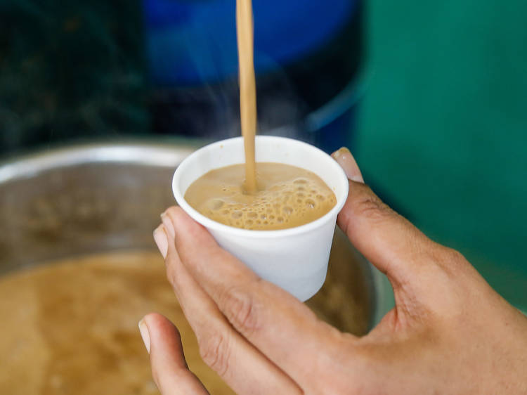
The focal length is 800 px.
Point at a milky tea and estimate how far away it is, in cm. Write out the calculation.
Position in the image: (265, 203)
Endpoints: (185, 196), (335, 199)
Apparent size = √((335 − 185)² + (199 − 196)²) = 150 px
True size ≈ 6.2 cm
Distance from the camera = focal length × true size / apparent size = 800 × 6.2 / 150 = 33.1 cm
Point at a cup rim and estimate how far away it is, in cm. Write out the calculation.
Position in the image: (251, 231)
Endpoints: (172, 192), (346, 197)
Apparent size = √((346 − 172)² + (197 − 192)²) = 174 px
True size ≈ 6.4 cm
Distance from the camera = focal length × true size / apparent size = 800 × 6.4 / 174 = 29.4 cm
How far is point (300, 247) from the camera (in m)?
0.30
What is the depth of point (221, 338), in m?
0.29
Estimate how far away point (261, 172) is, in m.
0.35
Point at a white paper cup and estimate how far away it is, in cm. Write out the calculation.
Position in the image: (272, 247)
Endpoints: (211, 144), (325, 276)
Apparent size = √((325 − 211)² + (276 − 144)²) = 174 px
True size ≈ 6.8 cm
Distance from the camera = focal length × true size / apparent size = 800 × 6.8 / 174 = 31.3 cm
